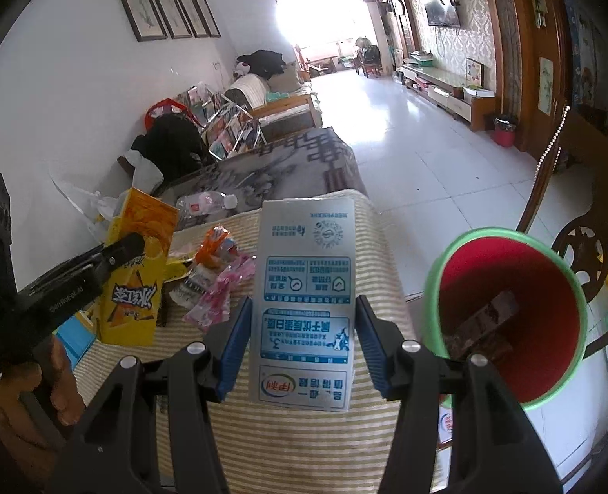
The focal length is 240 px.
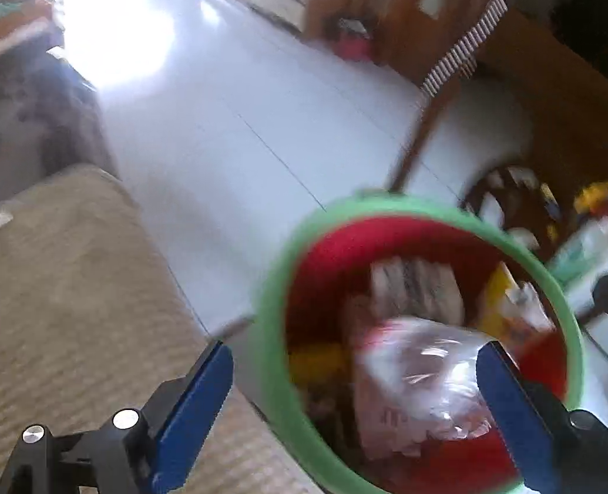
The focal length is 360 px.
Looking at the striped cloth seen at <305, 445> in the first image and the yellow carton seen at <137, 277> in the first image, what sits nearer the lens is the yellow carton.
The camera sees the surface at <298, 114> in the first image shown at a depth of 1.88 m.
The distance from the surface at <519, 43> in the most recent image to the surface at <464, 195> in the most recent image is 0.23 m.
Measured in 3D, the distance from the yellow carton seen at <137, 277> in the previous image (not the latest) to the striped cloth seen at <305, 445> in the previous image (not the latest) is 0.25 m.
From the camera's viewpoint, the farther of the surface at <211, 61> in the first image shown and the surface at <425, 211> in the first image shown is the surface at <211, 61> in the first image shown.
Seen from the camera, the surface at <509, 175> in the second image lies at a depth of 0.42 m.
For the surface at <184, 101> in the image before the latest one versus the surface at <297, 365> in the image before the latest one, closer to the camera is the surface at <297, 365> in the image before the latest one.
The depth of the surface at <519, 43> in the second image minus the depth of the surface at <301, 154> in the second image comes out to -1.16 m.
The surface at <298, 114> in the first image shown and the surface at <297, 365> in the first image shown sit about 2.15 m from each other.
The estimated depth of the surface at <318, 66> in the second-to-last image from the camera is 4.44 m.
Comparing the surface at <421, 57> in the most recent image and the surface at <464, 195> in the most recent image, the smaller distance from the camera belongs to the surface at <464, 195> in the most recent image.
